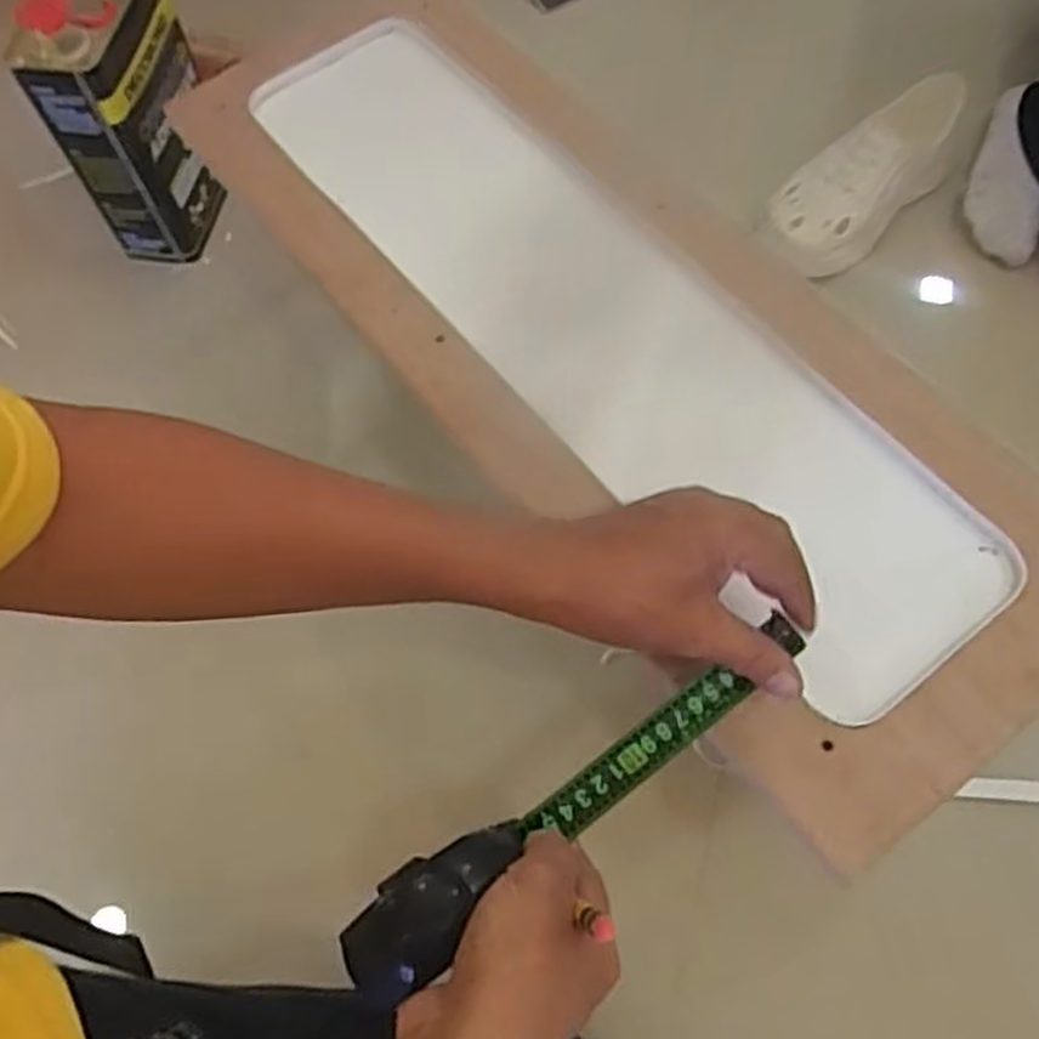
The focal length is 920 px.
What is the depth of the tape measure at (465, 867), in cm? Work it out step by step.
Edge pixels: (357, 990), (716, 666)
Actual size ≈ 21.7 cm
Size in the image = √((716 - 357)² + (990 - 666)²) = 484 px
Distance = focal length × actual size / size in the image = 920 × 21.7 / 484 = 41.2 cm
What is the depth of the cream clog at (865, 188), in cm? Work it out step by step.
Edge pixels: (783, 256), (963, 78)
Actual size ≈ 25.2 cm
Size in the image = √((963 - 783)² + (256 - 78)²) = 253 px
Distance = focal length × actual size / size in the image = 920 × 25.2 / 253 = 91.6 cm
